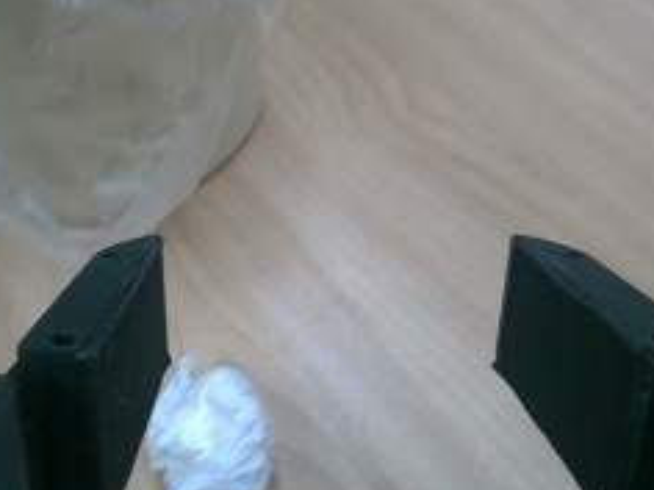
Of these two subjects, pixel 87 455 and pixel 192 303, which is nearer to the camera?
pixel 87 455

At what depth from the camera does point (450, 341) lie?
18.5 centimetres

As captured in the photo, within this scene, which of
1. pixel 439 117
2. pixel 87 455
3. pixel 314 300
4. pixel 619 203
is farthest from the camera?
pixel 439 117

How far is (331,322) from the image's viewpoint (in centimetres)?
18.8

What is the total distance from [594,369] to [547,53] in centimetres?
21.9

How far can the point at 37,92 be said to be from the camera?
0.149 m

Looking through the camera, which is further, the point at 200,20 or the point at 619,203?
the point at 619,203

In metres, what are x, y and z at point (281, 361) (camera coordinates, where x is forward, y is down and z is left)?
(0.180, 0.035, 0.014)

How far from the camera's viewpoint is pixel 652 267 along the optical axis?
20.3 centimetres

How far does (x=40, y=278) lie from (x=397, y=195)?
0.126 metres

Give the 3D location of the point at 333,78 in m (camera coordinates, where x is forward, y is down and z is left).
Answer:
(0.255, -0.070, -0.003)

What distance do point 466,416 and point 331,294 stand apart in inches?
2.13

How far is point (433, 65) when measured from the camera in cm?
26.0

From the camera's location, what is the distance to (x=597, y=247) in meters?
0.207

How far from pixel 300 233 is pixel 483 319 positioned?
66 millimetres

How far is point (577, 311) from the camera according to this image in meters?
0.083

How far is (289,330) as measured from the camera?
18.6 cm
